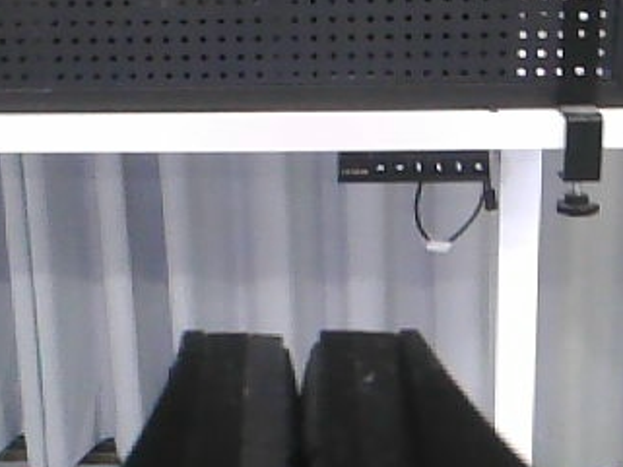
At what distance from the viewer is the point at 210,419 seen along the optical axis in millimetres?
97

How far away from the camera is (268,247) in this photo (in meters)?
1.585

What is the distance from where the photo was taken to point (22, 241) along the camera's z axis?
1.602m

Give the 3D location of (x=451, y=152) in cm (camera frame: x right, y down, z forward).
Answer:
(11.6, -6.8, 79.9)

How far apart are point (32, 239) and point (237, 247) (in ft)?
1.110

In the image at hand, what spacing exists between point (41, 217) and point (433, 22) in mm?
971

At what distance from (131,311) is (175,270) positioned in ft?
0.365

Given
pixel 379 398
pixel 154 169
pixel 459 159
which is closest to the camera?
pixel 379 398

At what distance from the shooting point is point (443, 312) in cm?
160.8

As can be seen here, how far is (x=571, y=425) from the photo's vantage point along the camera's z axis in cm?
166.6

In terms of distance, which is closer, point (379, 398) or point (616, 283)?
point (379, 398)

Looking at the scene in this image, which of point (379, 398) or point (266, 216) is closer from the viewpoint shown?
point (379, 398)

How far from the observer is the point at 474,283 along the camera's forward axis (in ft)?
5.186

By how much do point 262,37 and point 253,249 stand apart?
822mm

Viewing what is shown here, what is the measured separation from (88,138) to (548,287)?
98.3cm

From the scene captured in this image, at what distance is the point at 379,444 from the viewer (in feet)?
0.306

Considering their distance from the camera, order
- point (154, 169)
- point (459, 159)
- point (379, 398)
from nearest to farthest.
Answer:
point (379, 398) → point (459, 159) → point (154, 169)

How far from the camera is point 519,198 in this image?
3.472ft

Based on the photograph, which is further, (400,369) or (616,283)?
(616,283)

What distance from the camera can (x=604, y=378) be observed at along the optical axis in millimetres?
1647

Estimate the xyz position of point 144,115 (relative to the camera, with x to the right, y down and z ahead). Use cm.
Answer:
(-14.5, -10.3, 82.6)

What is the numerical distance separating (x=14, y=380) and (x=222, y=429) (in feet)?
5.731

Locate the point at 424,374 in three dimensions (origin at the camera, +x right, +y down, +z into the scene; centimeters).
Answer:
(1.2, 1.5, 10.7)
